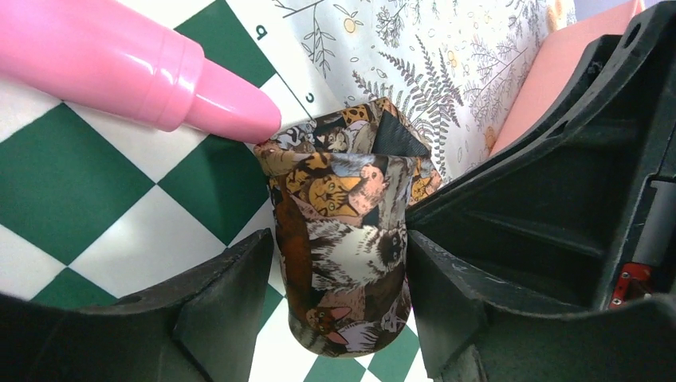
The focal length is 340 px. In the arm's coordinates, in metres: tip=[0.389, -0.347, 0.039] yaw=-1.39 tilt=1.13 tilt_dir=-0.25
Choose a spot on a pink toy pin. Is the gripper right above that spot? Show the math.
Pink toy pin: at (144, 72)
Going straight down, the gripper lands at: (303, 236)
Offset right in the picture ≈ -0.079 m
Offset up in the picture ≈ 0.048 m
Picture right, in the arm's axes = (cos(yaw), sin(yaw)) = (cos(-1.39), sin(-1.39)) = (0.180, -0.984)
Picture up, in the arm's axes = (-sin(yaw), cos(yaw)) = (0.984, 0.180)
Move = offset right · picture right + offset up · picture up = -0.079 · (0.180, -0.984) + 0.048 · (0.984, 0.180) = (0.033, 0.086) m
Target = tip + move = (0.389, -0.347) + (0.033, 0.086) = (0.422, -0.261) m
Length of the move = √(0.033² + 0.086²) = 0.092 m
Lined up (within 0.02 m)? 0.092 ≥ 0.02, so no
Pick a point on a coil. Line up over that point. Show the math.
Coil: at (343, 239)
Going straight down, the gripper lands at: (303, 236)
Offset right in the picture ≈ -0.029 m, after correcting for the viewing angle (in raw pixels, the point is right of the landing spot)
Offset up in the picture ≈ 0.001 m
Picture right, in the arm's axes = (cos(yaw), sin(yaw)) = (cos(-1.39), sin(-1.39)) = (0.180, -0.984)
Picture up, in the arm's axes = (-sin(yaw), cos(yaw)) = (0.984, 0.180)
Move = offset right · picture right + offset up · picture up = -0.029 · (0.180, -0.984) + 0.001 · (0.984, 0.180) = (-0.004, 0.029) m
Target = tip + move = (0.389, -0.347) + (-0.004, 0.029) = (0.385, -0.318) m
Length of the move = √((-0.004)² + 0.029²) = 0.029 m
Lined up to begin with (within 0.02 m)? 0.029 ≥ 0.02, so no
